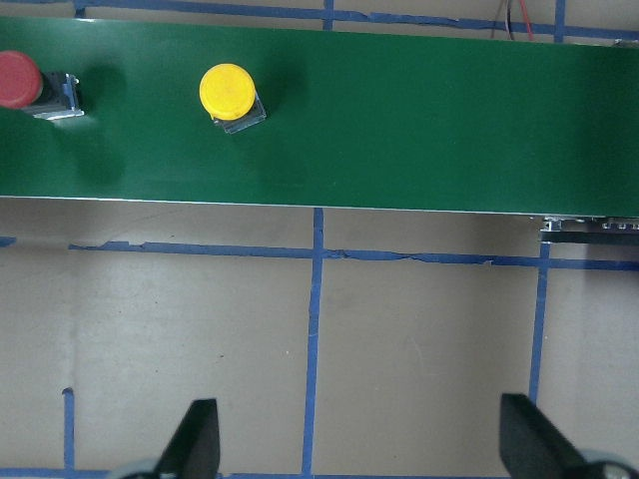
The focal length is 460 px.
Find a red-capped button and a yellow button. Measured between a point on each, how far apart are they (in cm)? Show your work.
Red-capped button: pixel (21, 77), depth ≈ 32.1 cm
Yellow button: pixel (227, 87), depth ≈ 33.5 cm
Difference across the image ≈ 14.1 cm
Depth difference = 33.5 − 32.1 = 1.4 cm
Straight-line distance = √(difference across the image² + depth difference²) = √(14.1² + 1.4²) = 14.2 cm
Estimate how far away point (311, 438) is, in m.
0.48
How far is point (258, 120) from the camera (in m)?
0.38
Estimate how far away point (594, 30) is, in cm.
46.7
